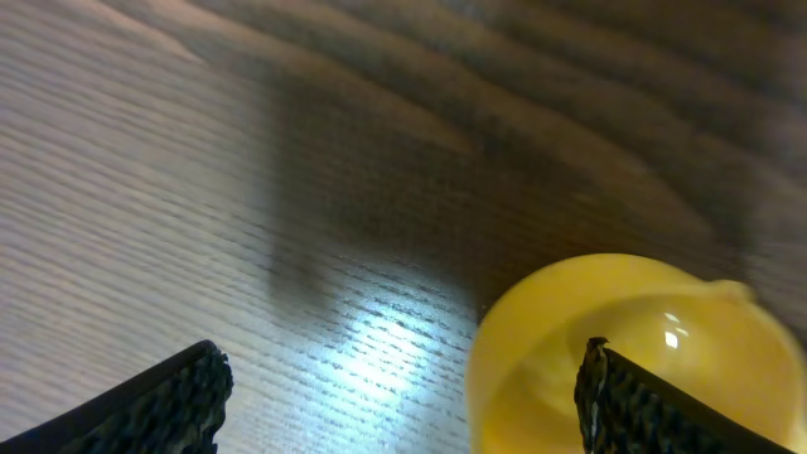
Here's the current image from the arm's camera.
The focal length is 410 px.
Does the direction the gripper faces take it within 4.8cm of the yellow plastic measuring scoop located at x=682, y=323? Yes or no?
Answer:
No.
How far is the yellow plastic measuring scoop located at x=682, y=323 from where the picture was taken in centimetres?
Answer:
10.2cm.
